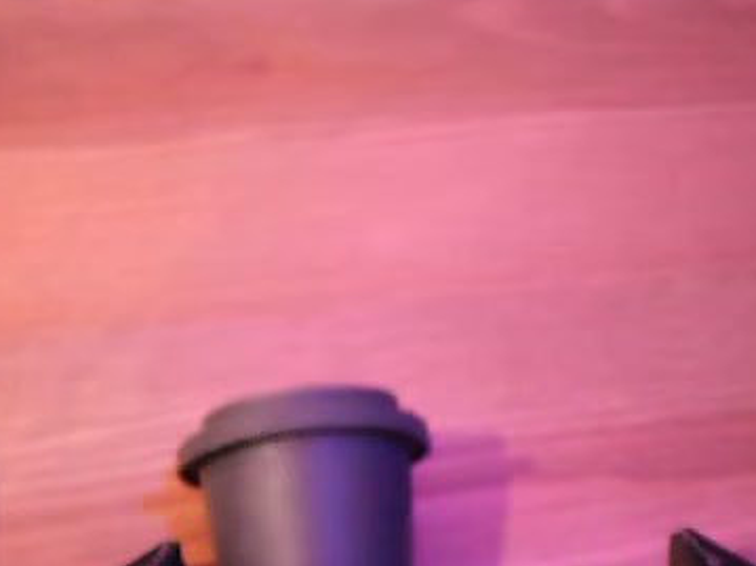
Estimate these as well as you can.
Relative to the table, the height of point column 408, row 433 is 2.7 centimeters.
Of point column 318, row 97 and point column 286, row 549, point column 286, row 549 is higher.
